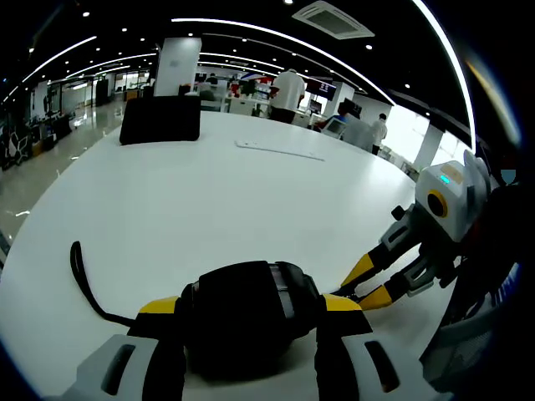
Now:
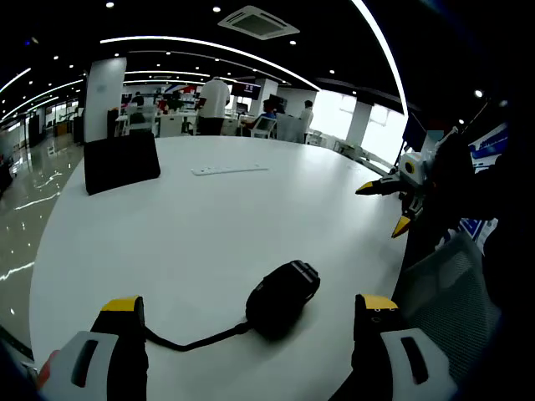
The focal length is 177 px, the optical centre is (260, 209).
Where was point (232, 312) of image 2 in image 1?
hidden
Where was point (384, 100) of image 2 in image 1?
[454, 128]
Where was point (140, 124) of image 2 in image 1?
[209, 102]
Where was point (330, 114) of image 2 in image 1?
[402, 132]
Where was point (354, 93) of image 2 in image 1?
[427, 114]
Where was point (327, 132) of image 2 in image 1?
[396, 151]
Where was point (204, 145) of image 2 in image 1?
[258, 124]
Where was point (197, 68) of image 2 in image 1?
[274, 59]
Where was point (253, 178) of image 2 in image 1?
[301, 164]
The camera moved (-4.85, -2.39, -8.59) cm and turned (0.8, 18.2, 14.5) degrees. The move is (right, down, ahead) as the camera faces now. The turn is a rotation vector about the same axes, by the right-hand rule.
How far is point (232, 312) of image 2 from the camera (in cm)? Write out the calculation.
Match in image 1: hidden, so can't triangulate
Estimated depth ≈ 19.6 cm
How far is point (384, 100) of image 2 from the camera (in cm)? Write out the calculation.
Match in image 1: (454, 128)
Lens distortion: too large to triangulate
Estimated depth ≈ 374.5 cm
